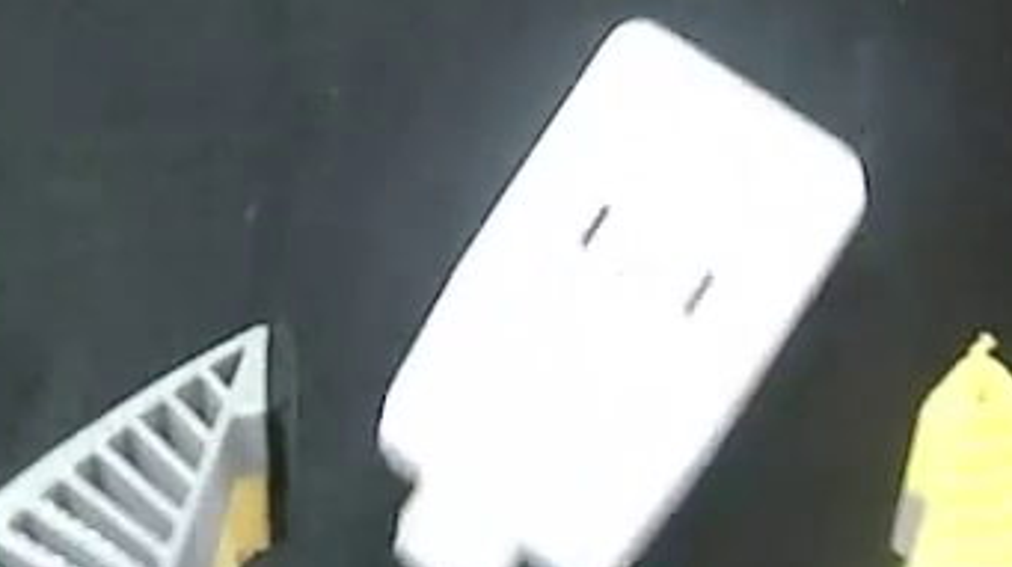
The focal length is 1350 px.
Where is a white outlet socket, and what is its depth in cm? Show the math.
Location: (624, 304)
Edge pixels: (463, 254), (728, 424)
Size in the image = sqrt((728 - 463)**2 + (424 - 254)**2) = 315 px
Actual size ~ 3.1 cm
Depth = focal length * actual size / size in the image = 1350 * 3.1 / 315 = 13.3 cm
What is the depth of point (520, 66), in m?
0.158
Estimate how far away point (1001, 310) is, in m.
0.152
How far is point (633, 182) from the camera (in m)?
0.137
